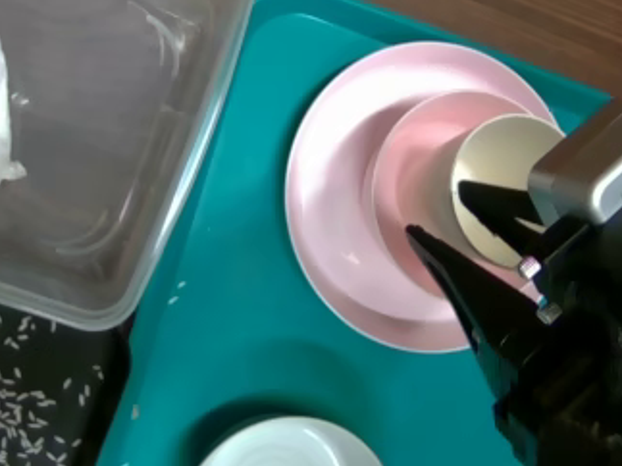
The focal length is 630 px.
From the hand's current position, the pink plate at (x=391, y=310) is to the right.
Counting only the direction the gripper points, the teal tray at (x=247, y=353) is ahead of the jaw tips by 23.1cm.
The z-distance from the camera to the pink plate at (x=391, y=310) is 38.2cm.
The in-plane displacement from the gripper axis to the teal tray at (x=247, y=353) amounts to 0.3cm to the right and 16.9cm down.
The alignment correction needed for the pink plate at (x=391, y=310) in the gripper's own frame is 9.1cm to the right and 14.9cm down.
